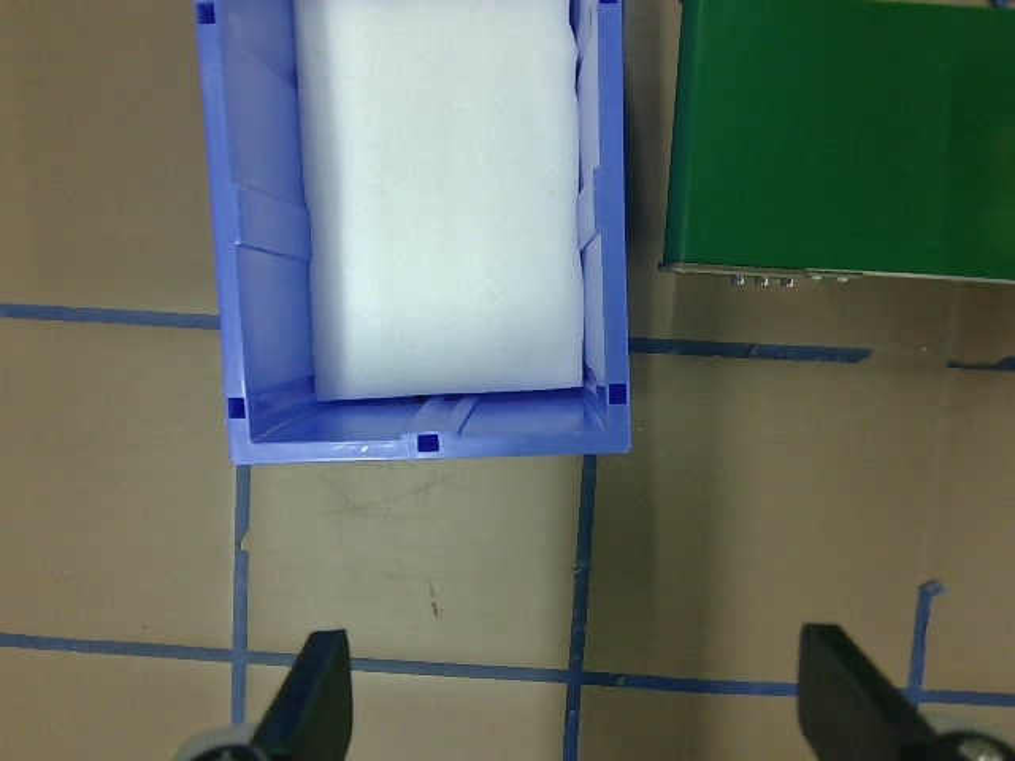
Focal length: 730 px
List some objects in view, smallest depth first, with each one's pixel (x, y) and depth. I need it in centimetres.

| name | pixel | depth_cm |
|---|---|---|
| blue plastic bin | [262, 241] | 39.3 |
| green box | [811, 135] | 41.6 |
| white foam block | [441, 159] | 45.8 |

